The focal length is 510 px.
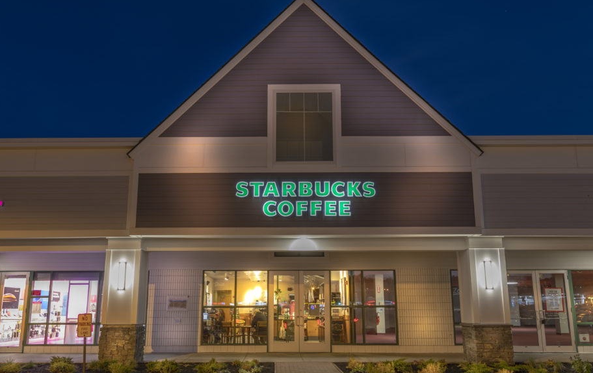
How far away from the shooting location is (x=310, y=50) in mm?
15540

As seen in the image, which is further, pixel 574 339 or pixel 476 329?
pixel 574 339

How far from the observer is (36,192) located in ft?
47.2

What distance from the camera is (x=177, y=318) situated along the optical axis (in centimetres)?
1677

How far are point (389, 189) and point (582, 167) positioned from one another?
5565 mm

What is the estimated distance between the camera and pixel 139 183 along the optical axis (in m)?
14.4

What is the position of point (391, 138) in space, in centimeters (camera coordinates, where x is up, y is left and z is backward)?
(138, -273, -1483)

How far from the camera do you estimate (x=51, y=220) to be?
1423 centimetres

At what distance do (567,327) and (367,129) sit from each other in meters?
9.56

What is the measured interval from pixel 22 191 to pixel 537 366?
1458cm

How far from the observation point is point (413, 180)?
1460cm

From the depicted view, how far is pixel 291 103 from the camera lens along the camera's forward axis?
15.2m

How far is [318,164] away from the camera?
574 inches

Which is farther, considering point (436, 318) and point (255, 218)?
point (436, 318)

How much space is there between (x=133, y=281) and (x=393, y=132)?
8573mm

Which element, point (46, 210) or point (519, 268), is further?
point (519, 268)

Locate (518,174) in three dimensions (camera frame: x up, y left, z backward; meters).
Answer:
(0.35, -6.31, -14.79)

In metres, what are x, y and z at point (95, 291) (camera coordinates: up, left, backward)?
(-3.59, 6.88, -17.03)

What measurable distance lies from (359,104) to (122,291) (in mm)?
8695

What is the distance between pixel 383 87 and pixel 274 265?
6.83 metres

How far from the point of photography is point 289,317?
1692cm
